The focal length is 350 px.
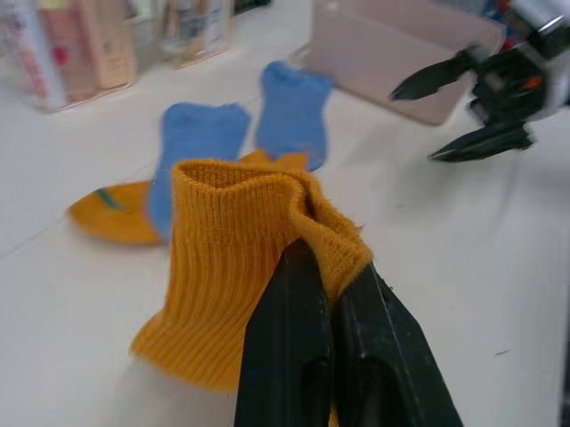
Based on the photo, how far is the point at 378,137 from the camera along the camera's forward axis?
17.02 inches

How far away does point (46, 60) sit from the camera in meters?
0.357

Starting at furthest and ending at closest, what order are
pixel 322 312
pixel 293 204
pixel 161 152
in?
pixel 161 152, pixel 293 204, pixel 322 312

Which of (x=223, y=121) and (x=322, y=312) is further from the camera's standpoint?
(x=223, y=121)

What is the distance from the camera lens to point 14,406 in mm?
205

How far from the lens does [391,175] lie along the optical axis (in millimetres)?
384

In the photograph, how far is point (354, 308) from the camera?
0.205ft

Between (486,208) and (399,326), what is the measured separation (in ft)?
1.199

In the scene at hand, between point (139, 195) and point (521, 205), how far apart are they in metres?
0.392

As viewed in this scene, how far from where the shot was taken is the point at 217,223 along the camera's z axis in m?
0.101

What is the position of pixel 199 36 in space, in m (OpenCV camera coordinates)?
(-0.117, -0.243, 0.489)

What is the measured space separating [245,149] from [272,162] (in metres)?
0.038

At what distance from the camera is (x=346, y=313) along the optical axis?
6.2 centimetres

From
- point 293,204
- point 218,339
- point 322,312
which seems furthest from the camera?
point 218,339

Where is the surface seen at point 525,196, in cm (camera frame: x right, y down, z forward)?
(27.2, -1.8, 39.6)

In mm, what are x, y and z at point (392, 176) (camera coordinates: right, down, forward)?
(117, -38, 383)

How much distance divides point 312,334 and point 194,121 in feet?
1.221

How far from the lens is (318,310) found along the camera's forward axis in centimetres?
6.2

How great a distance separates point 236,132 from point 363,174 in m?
0.146

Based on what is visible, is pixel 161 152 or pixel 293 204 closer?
pixel 293 204

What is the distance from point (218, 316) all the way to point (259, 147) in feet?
0.911

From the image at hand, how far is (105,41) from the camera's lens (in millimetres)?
394

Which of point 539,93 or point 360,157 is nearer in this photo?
point 539,93
